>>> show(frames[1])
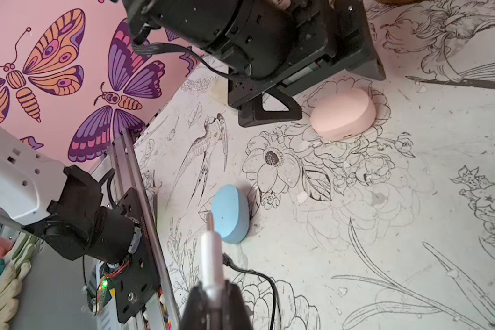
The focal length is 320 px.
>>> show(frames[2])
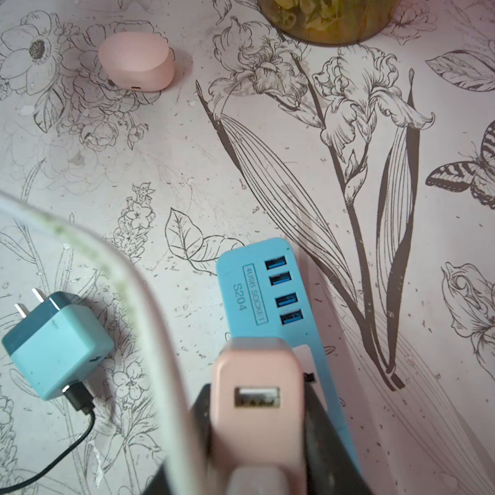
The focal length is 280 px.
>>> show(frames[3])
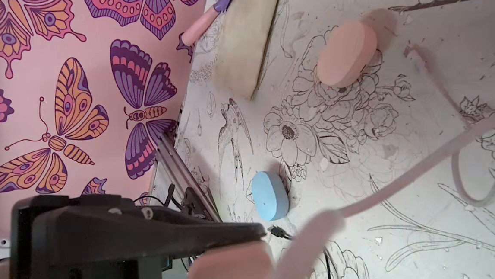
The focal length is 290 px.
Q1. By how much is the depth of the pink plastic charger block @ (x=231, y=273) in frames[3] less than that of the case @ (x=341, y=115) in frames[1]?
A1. 22.2 centimeters

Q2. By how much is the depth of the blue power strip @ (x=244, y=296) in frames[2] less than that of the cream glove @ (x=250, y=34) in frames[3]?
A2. 26.2 centimeters

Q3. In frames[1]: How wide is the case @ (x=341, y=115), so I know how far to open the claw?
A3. 4.3 centimeters

